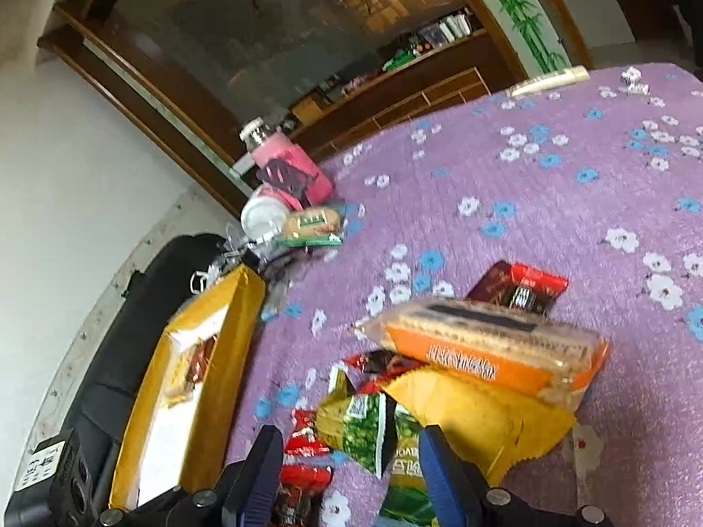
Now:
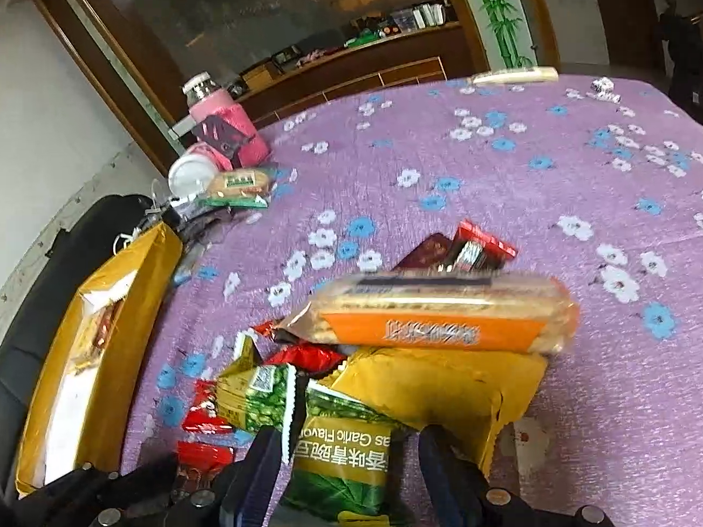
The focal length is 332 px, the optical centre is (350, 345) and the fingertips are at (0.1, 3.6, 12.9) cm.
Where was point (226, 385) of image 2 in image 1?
[325, 413]
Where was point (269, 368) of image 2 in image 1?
[362, 396]
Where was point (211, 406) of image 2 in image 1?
[310, 432]
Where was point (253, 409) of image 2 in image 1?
[350, 432]
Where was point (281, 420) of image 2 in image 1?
[375, 441]
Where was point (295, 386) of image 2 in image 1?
[386, 411]
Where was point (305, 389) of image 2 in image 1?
[393, 413]
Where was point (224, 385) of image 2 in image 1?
[323, 414]
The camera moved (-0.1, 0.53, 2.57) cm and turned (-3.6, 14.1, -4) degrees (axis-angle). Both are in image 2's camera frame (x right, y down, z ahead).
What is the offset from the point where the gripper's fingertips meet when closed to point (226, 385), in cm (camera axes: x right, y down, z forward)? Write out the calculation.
Same point in image 1: (325, 413)
Lens distortion: too large to triangulate
Depth by eye ≈ 15.4 cm
Right of the camera ≈ -6.0 cm
Down from the camera ≈ 2.0 cm
From the fingertips = (right, down, depth) - fingertips = (-6.0, 2.0, 15.4) - (0.1, 3.6, 12.9) = (-6.1, -1.6, 2.5) cm
Between the fingers? no
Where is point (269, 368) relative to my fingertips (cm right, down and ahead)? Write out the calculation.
Same point in image 1: (362, 396)
Lens distortion: small
Without the rotation = (362, 396) rotated by (3.6, -14.1, 4) degrees = (277, 373)
Shift in x = 277 - 269 = 8 px, too small to triangulate
Depth by eye ≈ 15.0 cm
Right of the camera = (x - centre x) * depth / focal length = (269 - 350) * 15.0 / 332 = -3.7 cm
Down from the camera = (y - centre y) * depth / focal length = (368 - 345) * 15.0 / 332 = 1.0 cm
From the fingertips = (right, down, depth) - fingertips = (-3.7, 1.0, 15.0) - (0.1, 3.6, 12.9) = (-3.8, -2.6, 2.1) cm
Between the fingers? no
